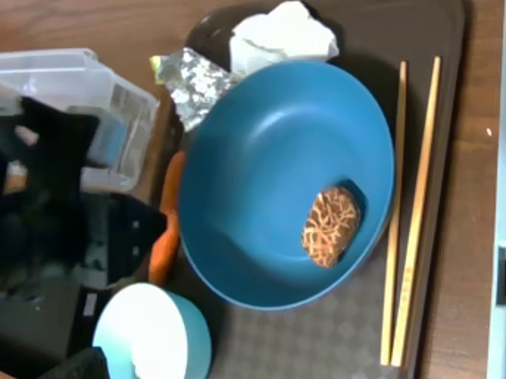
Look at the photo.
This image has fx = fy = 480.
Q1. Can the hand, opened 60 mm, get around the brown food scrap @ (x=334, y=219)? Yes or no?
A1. yes

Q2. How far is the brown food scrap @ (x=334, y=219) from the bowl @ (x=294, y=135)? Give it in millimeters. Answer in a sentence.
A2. The distance of the brown food scrap @ (x=334, y=219) from the bowl @ (x=294, y=135) is about 100 mm.

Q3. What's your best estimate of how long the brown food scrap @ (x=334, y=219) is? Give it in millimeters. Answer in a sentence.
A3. The longest measurement of the brown food scrap @ (x=334, y=219) is around 62 mm.

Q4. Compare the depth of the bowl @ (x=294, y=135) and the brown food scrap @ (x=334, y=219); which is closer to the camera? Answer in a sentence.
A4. In the comparison between the bowl @ (x=294, y=135) and the brown food scrap @ (x=334, y=219), the closer to the camera is the brown food scrap.

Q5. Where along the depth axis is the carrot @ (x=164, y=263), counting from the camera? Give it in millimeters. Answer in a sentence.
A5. Judging by eye, the carrot @ (x=164, y=263) is 472 mm from the camera.

